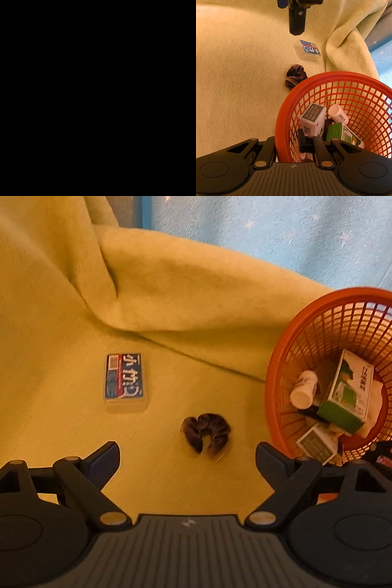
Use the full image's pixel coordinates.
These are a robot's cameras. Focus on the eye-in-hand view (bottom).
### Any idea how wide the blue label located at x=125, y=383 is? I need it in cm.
4.9

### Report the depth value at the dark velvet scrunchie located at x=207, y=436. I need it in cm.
31.7

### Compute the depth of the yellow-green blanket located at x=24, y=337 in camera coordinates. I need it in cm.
24.8

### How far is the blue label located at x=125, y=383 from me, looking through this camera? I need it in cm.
31.2

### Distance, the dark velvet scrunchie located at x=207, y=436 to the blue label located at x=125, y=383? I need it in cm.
12.4

